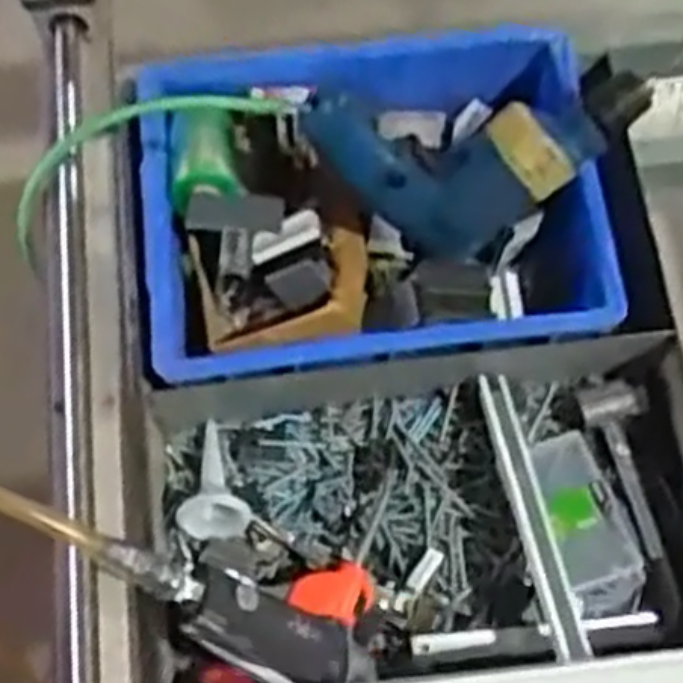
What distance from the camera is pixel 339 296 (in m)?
0.82

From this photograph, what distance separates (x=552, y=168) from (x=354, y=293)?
0.567ft

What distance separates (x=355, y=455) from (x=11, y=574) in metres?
0.68

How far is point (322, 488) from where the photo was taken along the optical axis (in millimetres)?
841

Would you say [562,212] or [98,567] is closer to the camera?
[98,567]

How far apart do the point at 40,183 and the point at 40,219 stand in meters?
0.03

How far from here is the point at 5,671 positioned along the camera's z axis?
1179mm

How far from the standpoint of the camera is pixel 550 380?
0.88m

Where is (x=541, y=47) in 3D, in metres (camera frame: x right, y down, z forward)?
(0.158, -0.230, 0.898)

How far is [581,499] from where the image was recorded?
82.2cm

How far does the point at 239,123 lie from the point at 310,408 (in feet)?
0.79

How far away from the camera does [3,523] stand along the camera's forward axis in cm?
133.3

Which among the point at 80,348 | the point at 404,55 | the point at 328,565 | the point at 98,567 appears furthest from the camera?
the point at 404,55

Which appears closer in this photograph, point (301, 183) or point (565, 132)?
point (565, 132)

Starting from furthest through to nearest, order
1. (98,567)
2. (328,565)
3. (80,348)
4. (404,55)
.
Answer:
(404,55)
(328,565)
(80,348)
(98,567)

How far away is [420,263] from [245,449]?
19.6 cm

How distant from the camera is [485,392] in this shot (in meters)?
0.85

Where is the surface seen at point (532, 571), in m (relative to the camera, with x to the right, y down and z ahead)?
(0.141, 0.170, 0.793)

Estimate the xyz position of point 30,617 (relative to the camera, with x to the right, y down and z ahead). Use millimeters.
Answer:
(-383, 340, 1326)

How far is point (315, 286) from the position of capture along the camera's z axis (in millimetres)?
819

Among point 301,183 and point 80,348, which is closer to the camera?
point 80,348

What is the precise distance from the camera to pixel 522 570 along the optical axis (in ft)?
2.61

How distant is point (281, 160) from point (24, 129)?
0.68m
